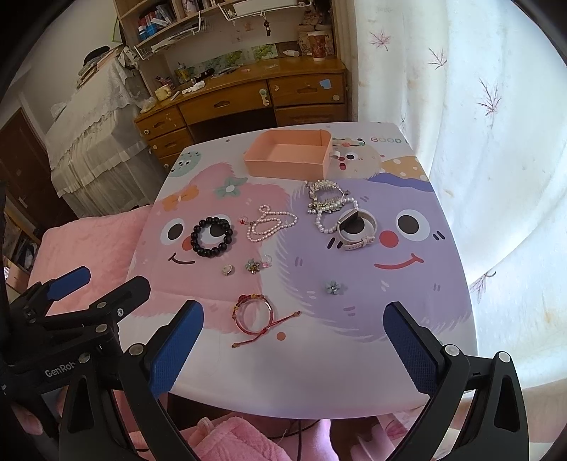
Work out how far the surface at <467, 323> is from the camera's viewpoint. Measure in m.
0.243 m
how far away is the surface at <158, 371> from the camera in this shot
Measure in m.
0.060 m
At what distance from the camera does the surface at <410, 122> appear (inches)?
16.4 in
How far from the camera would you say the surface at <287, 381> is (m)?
0.257 m
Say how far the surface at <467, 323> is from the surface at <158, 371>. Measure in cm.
37.9 cm
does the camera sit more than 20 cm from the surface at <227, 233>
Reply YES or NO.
YES
